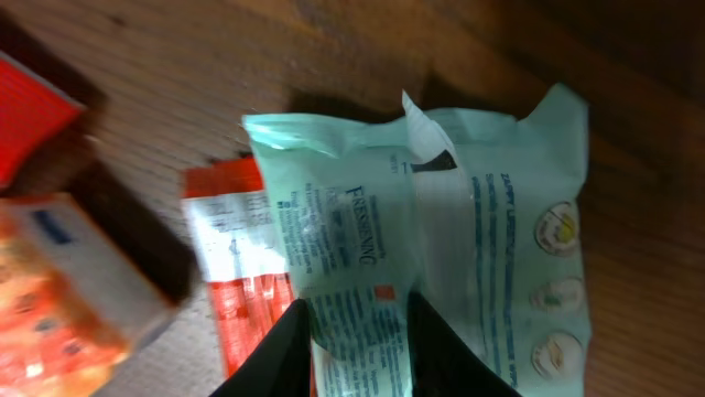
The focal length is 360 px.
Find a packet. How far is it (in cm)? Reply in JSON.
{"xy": [424, 205], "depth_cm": 8.1}
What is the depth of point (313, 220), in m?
0.084
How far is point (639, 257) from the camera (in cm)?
10.9
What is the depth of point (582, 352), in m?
0.089
